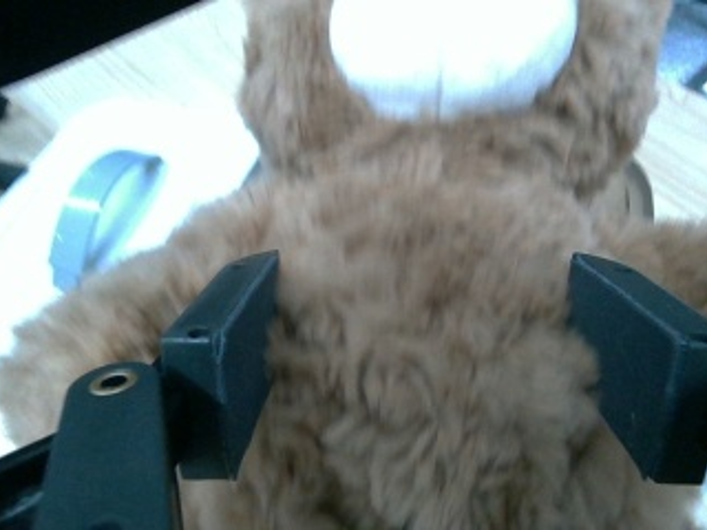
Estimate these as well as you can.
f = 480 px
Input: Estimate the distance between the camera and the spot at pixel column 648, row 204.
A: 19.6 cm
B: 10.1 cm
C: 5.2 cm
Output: A
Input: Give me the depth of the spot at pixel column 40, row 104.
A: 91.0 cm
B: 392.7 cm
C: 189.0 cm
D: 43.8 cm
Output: D
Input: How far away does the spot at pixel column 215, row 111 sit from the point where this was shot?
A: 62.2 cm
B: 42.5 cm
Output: B
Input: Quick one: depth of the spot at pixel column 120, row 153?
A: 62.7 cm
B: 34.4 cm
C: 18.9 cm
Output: B
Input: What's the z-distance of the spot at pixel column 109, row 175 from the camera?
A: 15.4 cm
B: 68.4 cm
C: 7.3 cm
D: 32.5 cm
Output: D
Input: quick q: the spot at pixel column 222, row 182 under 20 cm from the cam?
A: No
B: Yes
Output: A
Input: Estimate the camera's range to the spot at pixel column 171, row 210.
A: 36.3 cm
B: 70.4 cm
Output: A
